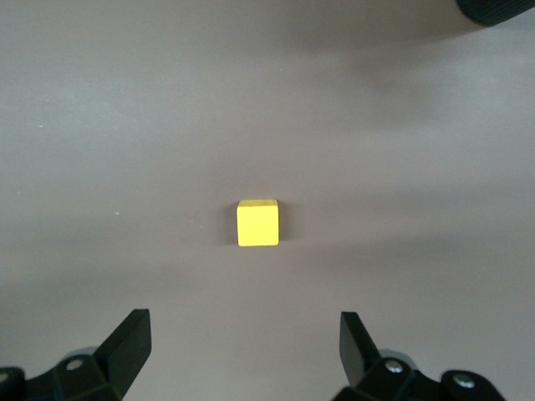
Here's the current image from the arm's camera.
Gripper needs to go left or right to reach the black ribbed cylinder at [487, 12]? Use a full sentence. Aligning the TCP with the black ribbed cylinder at [487, 12] requires a shift to the right.
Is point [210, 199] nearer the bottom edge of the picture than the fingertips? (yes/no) No.
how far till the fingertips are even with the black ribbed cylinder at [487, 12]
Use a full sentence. Along the gripper's pointing direction, the black ribbed cylinder at [487, 12] lies ahead of the fingertips by 9.0 in.
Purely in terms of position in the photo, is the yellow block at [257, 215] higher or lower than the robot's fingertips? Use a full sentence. The yellow block at [257, 215] is higher in the photo.
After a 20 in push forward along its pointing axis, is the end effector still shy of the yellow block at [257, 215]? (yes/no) no
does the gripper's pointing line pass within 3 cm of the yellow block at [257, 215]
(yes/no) yes
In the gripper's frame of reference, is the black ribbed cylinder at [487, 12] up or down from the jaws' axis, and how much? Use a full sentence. For the arm to point straight at the black ribbed cylinder at [487, 12], its up/down shift in the tool frame is 9.8 in up.
